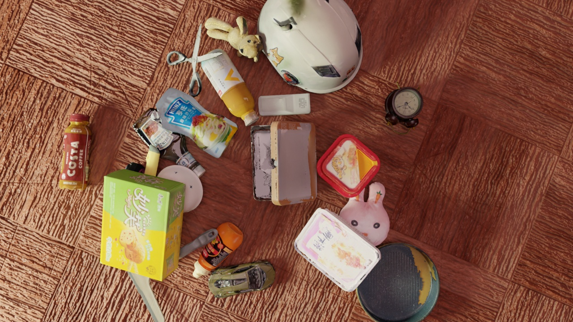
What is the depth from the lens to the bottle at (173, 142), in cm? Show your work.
Opposite edges: (139, 116), (203, 174)
Actual size across the view ≈ 20.2 cm
Size in pixels = √((203 - 139)² + (174 - 116)²) = 86 px
Focal length ≈ 410 px
Distance = focal length · actual size / size in pixels = 410 · 20.2 / 86 = 96.3 cm
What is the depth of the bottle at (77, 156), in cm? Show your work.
Opposite edges: (80, 113), (72, 189)
Actual size across the view ≈ 17.6 cm
Size in pixels = √((80 - 72)² + (189 - 113)²) = 76 px
Distance = focal length · actual size / size in pixels = 410 · 17.6 / 76 = 94.9 cm
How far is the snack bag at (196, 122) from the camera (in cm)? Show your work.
Opposite edges: (157, 100), (228, 143)
Actual size across the view ≈ 19.3 cm
Size in pixels = √((228 - 157)² + (143 - 100)²) = 83 px
Distance = focal length · actual size / size in pixels = 410 · 19.3 / 83 = 95.3 cm
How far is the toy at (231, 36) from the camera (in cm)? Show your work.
Opposite edges: (209, 17), (260, 51)
Actual size across the view ≈ 14.4 cm
Size in pixels = √((260 - 209)² + (51 - 17)²) = 61 px
Distance = focal length · actual size / size in pixels = 410 · 14.4 / 61 = 96.8 cm
